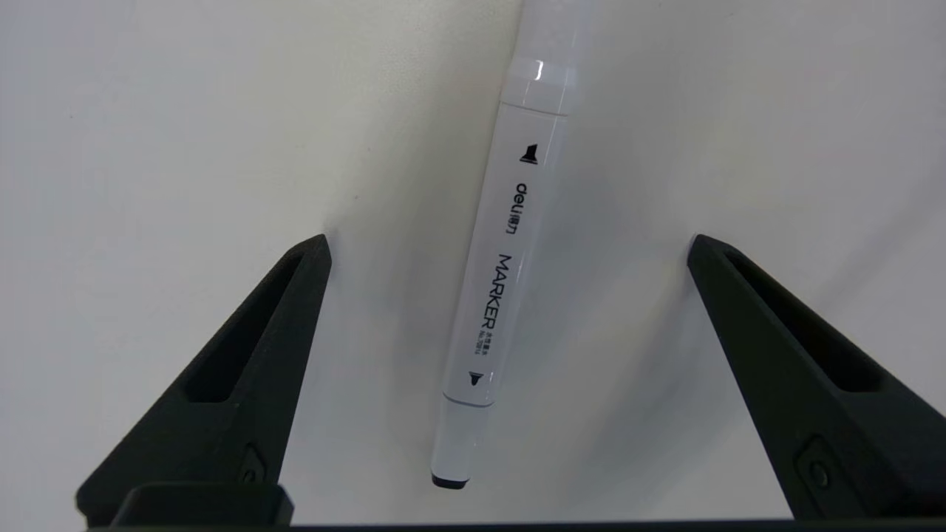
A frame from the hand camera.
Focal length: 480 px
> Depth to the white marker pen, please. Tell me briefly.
The range from the camera to the white marker pen is 4.0 inches.
